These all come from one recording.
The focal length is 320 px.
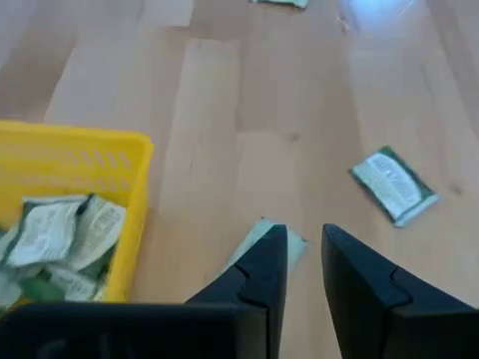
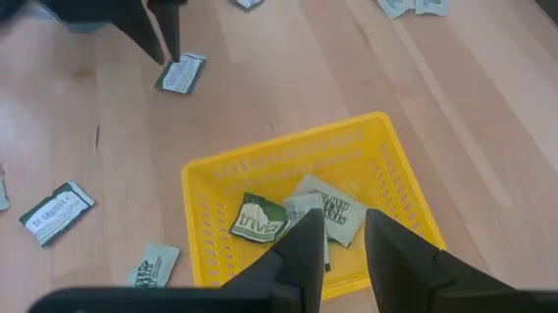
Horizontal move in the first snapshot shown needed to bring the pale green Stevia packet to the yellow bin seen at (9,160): left.
